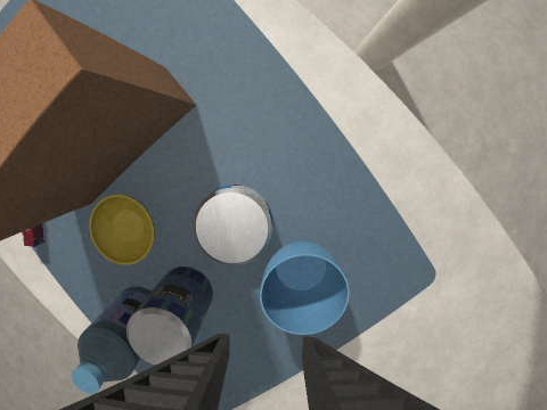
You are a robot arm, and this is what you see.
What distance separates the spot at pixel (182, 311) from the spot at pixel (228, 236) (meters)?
0.10 m
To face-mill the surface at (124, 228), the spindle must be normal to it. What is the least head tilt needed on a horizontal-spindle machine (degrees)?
90°
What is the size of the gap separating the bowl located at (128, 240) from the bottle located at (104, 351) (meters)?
0.04 m
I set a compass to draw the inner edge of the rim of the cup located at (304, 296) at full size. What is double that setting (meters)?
0.08 m
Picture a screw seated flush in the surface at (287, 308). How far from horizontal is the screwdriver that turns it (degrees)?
9°
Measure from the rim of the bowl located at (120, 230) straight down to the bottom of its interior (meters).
0.02 m
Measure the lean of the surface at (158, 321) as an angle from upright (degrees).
89°
